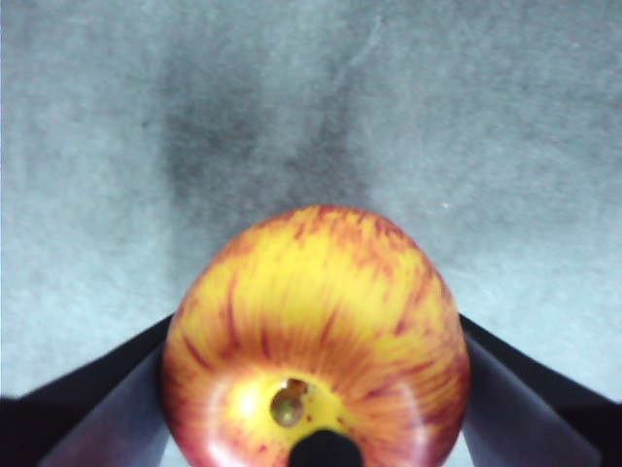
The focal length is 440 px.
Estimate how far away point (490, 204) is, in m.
0.147
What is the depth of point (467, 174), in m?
0.143
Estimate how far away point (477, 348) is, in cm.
10.4
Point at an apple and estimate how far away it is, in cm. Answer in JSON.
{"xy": [318, 323], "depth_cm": 8.0}
